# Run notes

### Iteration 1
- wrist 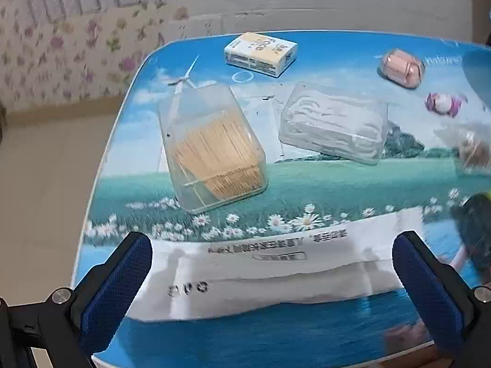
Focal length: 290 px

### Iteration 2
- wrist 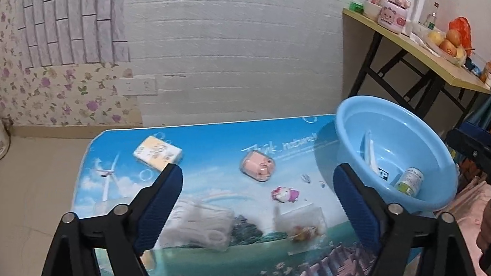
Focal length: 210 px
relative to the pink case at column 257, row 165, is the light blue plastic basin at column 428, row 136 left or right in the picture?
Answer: right
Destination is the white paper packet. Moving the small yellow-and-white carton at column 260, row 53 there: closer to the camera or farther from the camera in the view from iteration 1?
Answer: closer
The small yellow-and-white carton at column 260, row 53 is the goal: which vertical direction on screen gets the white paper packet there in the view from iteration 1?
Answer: up
